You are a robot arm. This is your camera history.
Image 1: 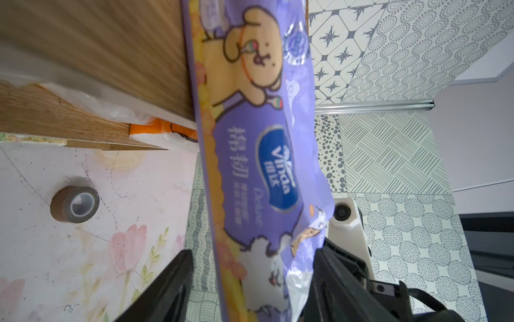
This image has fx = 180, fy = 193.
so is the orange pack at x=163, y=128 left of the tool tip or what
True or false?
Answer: True.
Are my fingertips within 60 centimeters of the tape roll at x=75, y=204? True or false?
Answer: True.
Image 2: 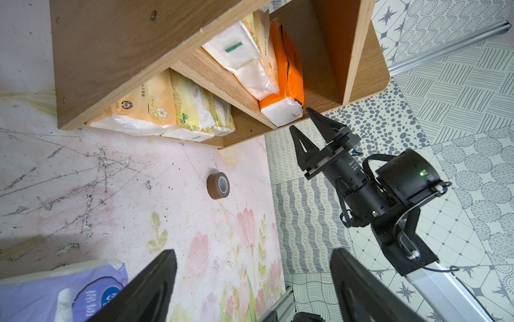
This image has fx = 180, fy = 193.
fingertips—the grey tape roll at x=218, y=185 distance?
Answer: 32.1 centimeters.
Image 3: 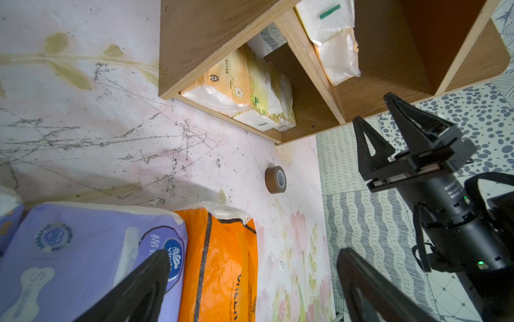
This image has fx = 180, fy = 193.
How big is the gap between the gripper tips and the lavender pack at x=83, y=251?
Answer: 10.5 centimeters.
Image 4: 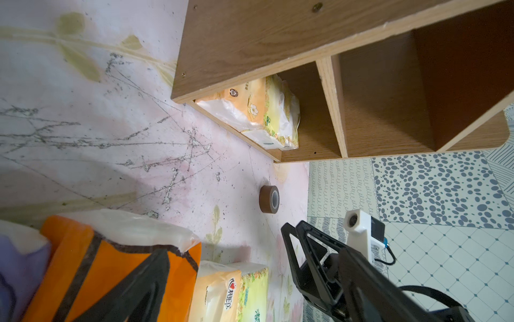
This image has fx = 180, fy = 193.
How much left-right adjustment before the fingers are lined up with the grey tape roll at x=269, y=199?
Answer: Right 3.4 centimeters.
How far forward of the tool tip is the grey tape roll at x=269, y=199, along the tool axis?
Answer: 23.7 centimeters.
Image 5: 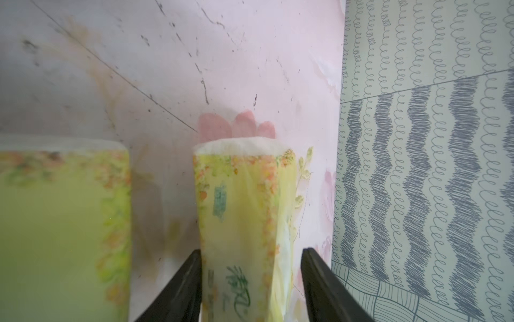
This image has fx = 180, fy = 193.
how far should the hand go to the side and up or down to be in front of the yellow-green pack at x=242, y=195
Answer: Left 0.5 centimeters / up 3.7 centimeters.
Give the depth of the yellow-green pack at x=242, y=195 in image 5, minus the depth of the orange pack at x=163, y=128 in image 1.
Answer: -12.7 centimeters.
